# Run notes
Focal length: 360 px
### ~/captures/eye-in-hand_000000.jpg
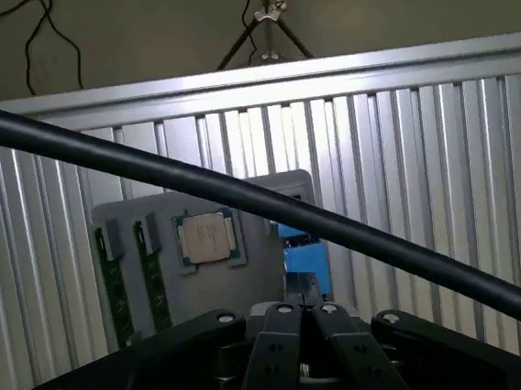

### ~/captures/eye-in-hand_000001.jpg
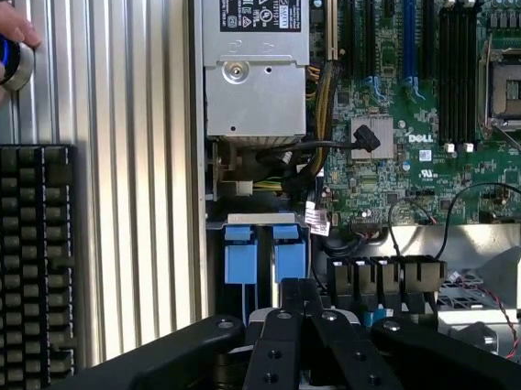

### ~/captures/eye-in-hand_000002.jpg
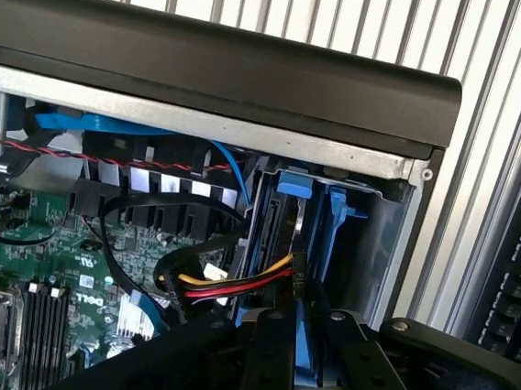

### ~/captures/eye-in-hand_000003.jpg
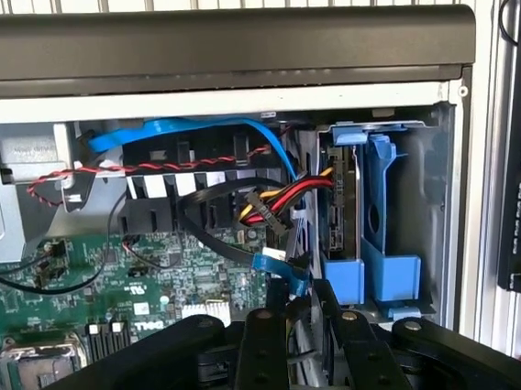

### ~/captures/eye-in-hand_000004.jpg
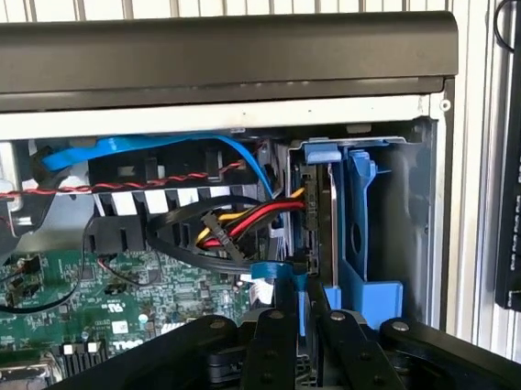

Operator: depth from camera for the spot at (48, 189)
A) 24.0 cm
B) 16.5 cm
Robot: B)
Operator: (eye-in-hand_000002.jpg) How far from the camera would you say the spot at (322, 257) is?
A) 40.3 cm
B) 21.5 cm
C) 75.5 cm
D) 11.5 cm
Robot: B)
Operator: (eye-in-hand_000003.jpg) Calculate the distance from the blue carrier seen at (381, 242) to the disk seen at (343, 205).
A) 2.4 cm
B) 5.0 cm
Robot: B)
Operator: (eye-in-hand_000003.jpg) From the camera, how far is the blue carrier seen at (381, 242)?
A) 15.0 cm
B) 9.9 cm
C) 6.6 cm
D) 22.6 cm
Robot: D)
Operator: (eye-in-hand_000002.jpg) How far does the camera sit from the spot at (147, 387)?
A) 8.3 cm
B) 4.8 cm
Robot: A)
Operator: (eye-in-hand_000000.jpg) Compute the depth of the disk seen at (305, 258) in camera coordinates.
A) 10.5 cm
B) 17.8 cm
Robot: B)
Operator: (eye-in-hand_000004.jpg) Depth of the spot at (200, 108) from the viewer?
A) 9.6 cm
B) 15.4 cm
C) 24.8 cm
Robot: B)
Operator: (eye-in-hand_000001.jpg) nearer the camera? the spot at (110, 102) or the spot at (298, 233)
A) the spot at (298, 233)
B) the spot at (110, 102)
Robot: A)
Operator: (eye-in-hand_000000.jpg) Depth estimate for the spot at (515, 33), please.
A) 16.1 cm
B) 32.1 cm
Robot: B)
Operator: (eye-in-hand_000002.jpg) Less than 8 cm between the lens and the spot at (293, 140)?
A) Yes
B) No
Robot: B)
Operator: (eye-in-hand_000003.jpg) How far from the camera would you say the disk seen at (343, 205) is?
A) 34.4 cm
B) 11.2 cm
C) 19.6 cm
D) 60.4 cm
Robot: C)
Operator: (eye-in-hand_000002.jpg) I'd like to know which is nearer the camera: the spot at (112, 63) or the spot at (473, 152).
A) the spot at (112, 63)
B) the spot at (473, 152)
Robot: A)
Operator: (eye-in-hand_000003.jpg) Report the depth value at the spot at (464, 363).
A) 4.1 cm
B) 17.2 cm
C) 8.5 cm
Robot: C)
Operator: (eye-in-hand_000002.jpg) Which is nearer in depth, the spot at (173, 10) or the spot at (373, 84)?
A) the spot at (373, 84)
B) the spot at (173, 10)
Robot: A)
